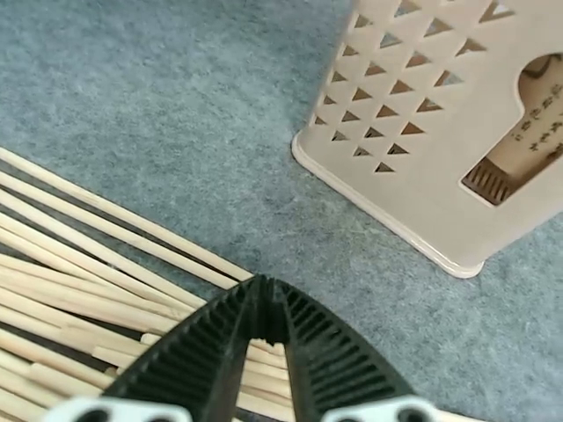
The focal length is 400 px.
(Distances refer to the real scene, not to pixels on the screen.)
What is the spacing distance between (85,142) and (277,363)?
0.154 m

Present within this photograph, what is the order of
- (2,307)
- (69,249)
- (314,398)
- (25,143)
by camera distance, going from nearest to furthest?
(314,398) < (2,307) < (69,249) < (25,143)

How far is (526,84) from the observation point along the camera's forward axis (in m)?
0.162

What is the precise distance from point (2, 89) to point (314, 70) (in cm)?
20.9

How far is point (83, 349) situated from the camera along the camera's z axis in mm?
154

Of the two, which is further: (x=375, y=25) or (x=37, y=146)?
(x=37, y=146)

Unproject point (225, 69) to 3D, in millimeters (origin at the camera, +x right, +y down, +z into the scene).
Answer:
(-47, -103, 286)

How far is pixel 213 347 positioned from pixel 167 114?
0.612 feet

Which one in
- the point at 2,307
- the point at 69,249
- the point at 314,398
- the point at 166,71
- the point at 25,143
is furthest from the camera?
the point at 166,71

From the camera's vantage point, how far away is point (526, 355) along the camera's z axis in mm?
222

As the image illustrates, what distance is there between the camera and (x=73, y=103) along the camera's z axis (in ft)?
0.752

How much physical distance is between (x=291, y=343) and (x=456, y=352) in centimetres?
14.5

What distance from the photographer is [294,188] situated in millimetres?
241

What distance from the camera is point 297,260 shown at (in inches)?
8.39

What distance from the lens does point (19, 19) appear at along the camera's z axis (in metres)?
0.254

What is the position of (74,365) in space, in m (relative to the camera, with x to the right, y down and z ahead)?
(-0.082, 0.058, 0.151)

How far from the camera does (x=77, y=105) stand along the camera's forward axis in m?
0.229

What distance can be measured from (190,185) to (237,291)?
0.375 feet

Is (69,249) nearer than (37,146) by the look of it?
Yes

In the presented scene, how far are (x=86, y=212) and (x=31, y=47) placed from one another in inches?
5.09

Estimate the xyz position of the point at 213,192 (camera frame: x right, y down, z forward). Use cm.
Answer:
(-4.4, -1.0, 22.2)

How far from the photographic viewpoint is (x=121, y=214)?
19.7 centimetres

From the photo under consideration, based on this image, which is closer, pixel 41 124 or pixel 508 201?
pixel 508 201
